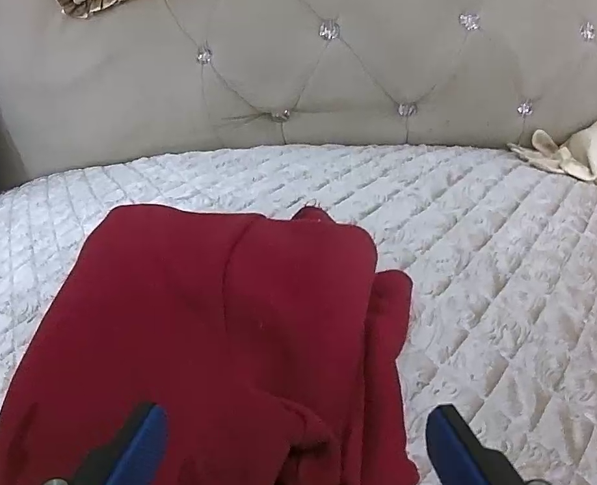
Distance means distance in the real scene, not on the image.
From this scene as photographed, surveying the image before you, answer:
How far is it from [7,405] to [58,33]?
552 millimetres

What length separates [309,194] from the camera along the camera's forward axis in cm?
37.2

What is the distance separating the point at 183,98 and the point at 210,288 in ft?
1.197

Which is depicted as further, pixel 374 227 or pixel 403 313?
pixel 374 227

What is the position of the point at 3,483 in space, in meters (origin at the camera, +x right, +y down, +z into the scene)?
(-0.141, 0.107, 0.123)

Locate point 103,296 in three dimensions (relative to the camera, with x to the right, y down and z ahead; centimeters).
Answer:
(-11.0, 2.8, 20.5)

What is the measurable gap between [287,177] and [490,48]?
28.0 centimetres

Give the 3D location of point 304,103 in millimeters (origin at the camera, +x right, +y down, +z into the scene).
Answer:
(8, -167, 457)

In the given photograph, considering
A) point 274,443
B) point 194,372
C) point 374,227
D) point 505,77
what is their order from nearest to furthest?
point 274,443 < point 194,372 < point 374,227 < point 505,77

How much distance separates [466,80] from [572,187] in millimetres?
168

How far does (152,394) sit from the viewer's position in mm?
158

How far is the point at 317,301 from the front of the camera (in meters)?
0.176

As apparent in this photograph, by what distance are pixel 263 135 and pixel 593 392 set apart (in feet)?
1.460

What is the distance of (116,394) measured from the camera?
159 millimetres

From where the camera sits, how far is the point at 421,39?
39.0 centimetres

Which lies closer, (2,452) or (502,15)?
(2,452)

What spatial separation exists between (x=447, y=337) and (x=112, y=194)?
0.388 meters

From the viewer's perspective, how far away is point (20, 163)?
1.960ft

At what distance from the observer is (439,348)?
0.216 meters

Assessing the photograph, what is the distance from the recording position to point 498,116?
431 millimetres

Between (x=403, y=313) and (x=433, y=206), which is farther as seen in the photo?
(x=433, y=206)

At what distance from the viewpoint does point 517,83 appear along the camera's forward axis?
0.398 m

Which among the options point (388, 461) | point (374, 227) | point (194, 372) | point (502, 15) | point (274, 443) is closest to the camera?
point (274, 443)
